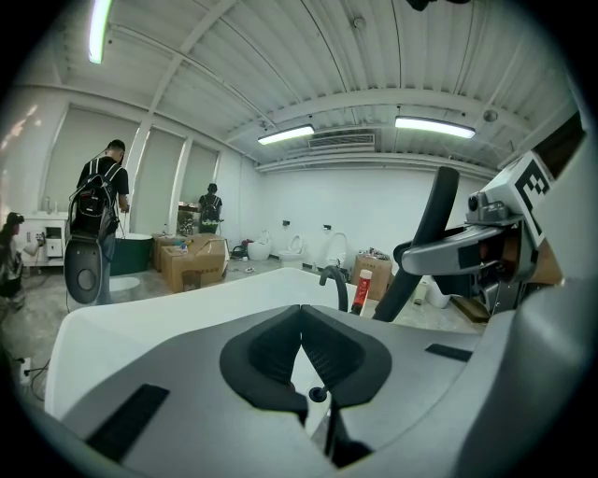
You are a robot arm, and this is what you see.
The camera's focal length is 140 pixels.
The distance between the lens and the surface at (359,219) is eleven feet.
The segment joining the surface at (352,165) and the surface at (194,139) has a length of fourteen feet.
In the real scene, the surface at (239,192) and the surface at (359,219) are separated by twelve feet, point to point.
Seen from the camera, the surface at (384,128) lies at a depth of seven feet.
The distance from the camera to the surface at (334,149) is ten feet.
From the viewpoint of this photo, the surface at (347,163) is twelve feet away.
